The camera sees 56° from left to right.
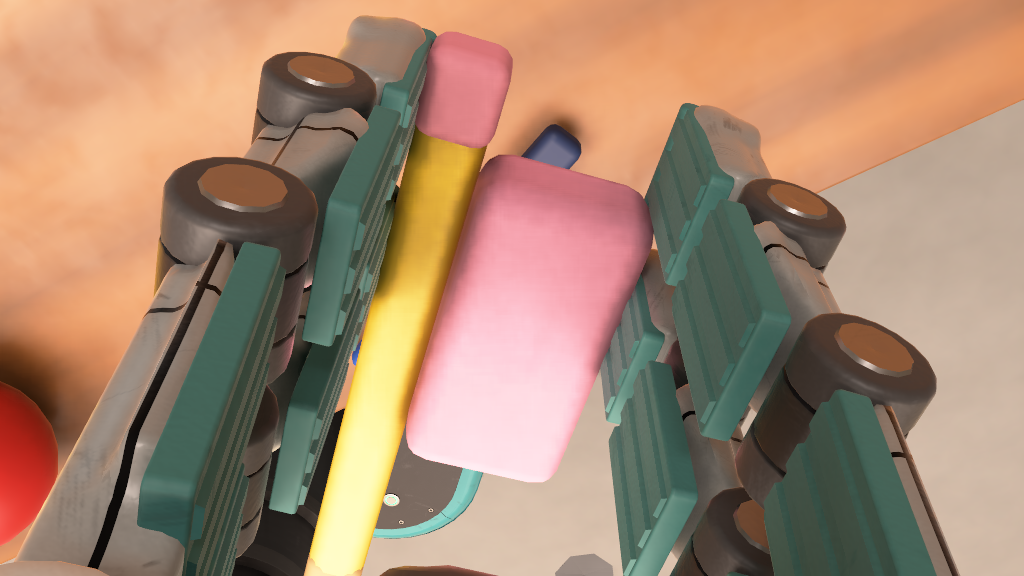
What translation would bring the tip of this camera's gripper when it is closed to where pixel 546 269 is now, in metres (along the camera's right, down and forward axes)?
(0.004, 0.003, 0.004)

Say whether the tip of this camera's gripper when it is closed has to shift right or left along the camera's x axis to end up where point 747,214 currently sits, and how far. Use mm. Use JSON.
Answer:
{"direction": "right", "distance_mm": 30}

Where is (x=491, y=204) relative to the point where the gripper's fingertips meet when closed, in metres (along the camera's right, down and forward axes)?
(-0.004, -0.007, 0.000)

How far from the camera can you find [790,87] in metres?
0.321

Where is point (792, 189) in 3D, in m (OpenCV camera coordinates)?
(0.039, -0.014, 0.133)

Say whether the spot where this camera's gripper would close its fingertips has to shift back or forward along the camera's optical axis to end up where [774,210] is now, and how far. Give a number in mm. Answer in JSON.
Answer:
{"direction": "back", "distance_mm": 23}

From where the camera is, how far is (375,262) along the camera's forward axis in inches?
5.83

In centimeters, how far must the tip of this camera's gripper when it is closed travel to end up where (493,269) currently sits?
0.7

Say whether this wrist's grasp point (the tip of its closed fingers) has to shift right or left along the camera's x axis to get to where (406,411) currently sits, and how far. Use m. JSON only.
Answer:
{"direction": "left", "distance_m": 0.021}

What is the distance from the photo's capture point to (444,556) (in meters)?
1.577

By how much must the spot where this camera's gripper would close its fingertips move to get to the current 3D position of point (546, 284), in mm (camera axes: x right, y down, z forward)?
(5, 5, 6)

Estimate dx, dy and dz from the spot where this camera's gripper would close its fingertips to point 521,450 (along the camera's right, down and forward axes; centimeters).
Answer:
(0.1, 3.5, 2.5)

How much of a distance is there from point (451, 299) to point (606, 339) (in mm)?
27

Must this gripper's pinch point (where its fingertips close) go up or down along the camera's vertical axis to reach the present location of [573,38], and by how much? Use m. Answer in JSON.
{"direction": "up", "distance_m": 0.076}

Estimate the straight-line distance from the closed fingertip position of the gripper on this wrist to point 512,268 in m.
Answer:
0.005

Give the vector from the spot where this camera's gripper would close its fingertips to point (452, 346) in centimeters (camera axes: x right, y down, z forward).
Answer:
(-1.1, 1.6, 1.4)

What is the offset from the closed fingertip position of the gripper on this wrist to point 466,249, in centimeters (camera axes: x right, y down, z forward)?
(-0.8, 0.0, 0.5)

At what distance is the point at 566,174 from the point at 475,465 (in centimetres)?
5.7

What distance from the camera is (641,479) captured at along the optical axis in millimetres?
132

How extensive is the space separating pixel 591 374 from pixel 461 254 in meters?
0.032
